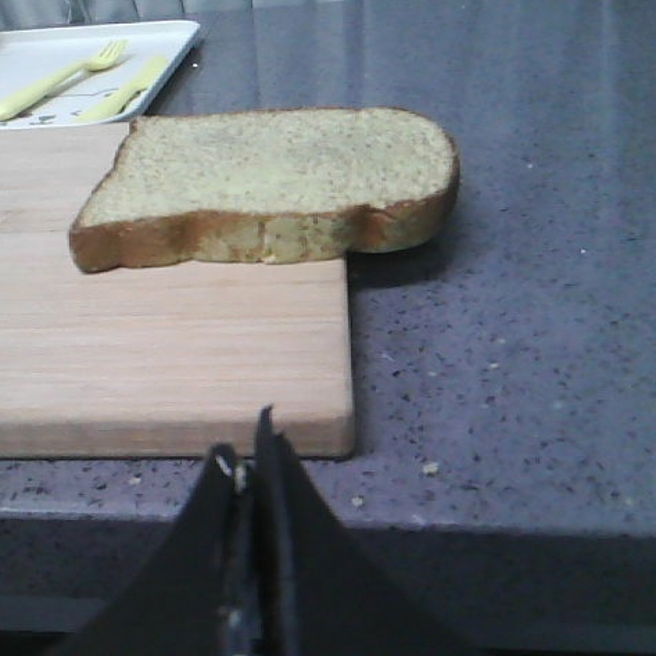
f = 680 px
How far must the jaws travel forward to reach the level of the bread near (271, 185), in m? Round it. 0.17
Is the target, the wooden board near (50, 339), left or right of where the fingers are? left
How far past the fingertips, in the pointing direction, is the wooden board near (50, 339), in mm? 104
